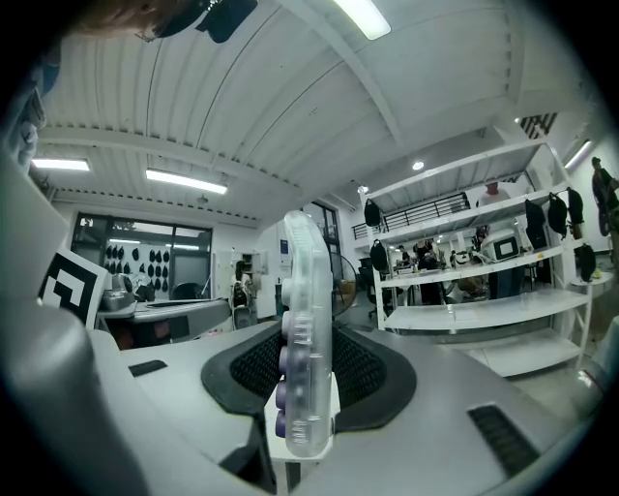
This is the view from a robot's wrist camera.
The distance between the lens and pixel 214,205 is 291.1 cm.
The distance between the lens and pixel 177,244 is 269.9 cm.
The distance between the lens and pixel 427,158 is 373.6 cm.
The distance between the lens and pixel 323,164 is 215.1 cm.
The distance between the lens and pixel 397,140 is 147.9 cm.
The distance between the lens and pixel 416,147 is 141.9 cm.
